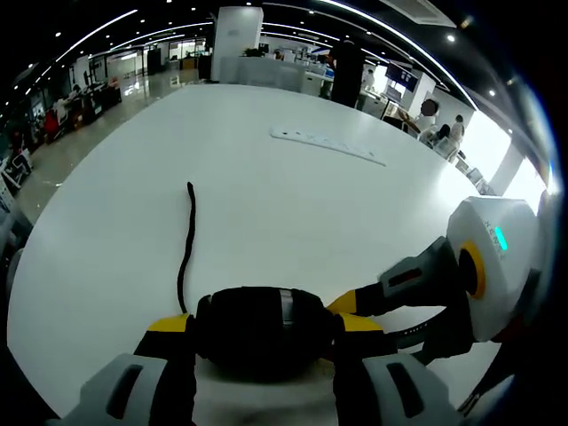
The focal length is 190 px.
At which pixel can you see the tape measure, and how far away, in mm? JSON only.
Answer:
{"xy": [259, 341], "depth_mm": 79}

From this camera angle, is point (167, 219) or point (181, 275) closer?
point (181, 275)

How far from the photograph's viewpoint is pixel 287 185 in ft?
0.859

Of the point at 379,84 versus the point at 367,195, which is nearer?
the point at 367,195

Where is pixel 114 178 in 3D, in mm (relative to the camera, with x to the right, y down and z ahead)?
(-280, -80, 236)

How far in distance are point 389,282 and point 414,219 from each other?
20.7 centimetres

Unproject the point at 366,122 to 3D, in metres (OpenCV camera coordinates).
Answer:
(0.319, -0.353, 0.526)

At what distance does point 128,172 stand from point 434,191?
671mm

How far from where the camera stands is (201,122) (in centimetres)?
36.3

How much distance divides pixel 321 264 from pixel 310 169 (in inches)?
6.55

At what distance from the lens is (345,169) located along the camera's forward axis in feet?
1.020

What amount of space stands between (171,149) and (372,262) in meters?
0.370

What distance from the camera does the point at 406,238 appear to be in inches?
9.25

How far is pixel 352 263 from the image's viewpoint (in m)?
0.200

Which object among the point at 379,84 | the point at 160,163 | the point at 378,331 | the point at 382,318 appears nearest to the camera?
the point at 378,331

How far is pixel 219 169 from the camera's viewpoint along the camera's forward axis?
268mm

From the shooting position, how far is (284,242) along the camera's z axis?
0.207 meters

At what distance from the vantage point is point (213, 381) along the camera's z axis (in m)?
0.113
